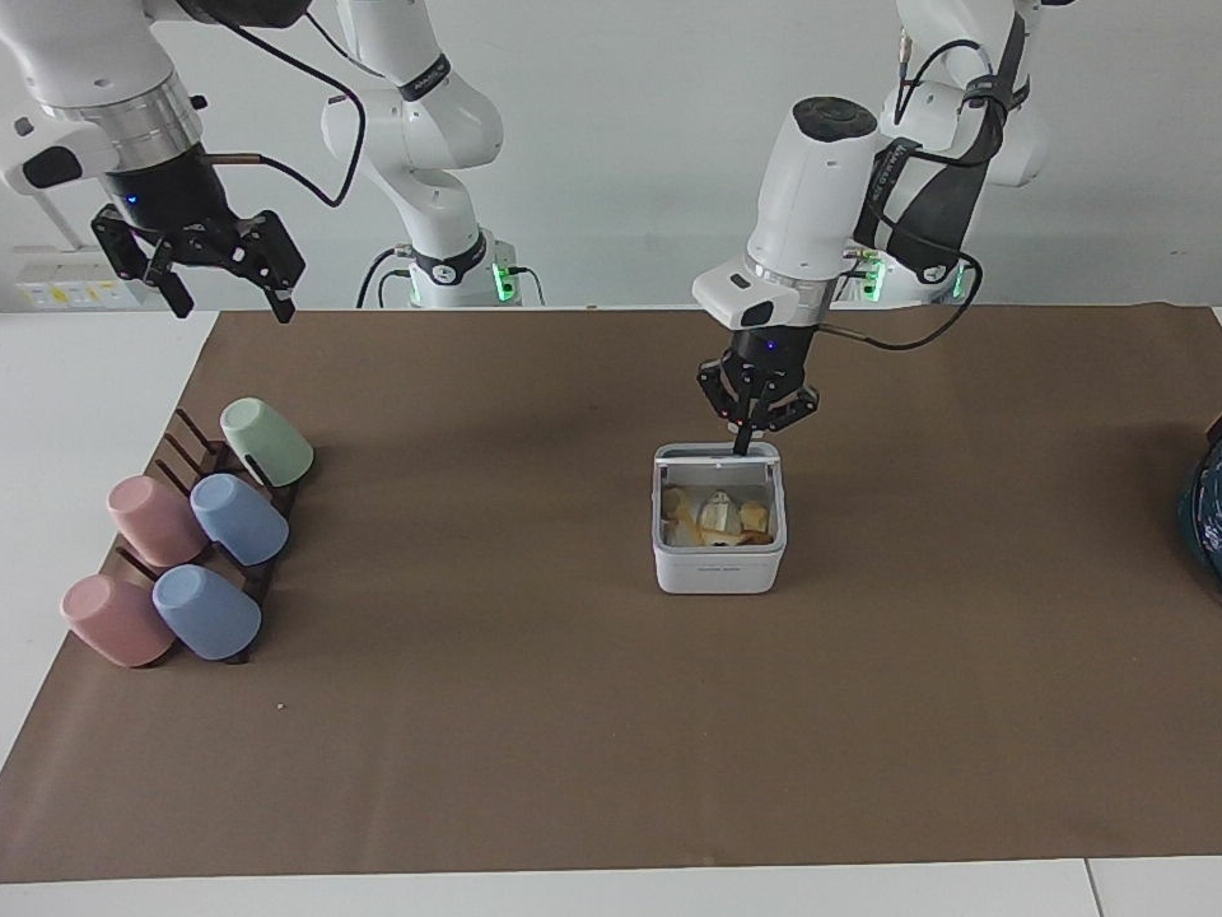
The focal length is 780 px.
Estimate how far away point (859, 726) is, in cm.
86.5
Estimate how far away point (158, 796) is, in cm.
80.9
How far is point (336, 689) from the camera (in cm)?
88.0
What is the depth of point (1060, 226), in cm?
193.7
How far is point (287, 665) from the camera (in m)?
0.90
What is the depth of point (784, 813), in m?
0.81
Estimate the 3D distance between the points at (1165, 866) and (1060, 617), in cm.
27.1
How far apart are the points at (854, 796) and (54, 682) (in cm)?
89.3
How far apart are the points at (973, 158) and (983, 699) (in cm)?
57.9
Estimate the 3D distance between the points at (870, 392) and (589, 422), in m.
0.41
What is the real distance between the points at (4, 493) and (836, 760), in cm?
110.2
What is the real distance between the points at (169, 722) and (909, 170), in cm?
94.5
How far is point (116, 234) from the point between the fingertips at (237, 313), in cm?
10.4
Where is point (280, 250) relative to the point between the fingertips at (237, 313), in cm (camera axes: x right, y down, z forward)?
7.3, -4.0, -6.5
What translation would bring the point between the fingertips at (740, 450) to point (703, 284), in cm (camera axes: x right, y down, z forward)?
-4.1, -14.4, -16.0
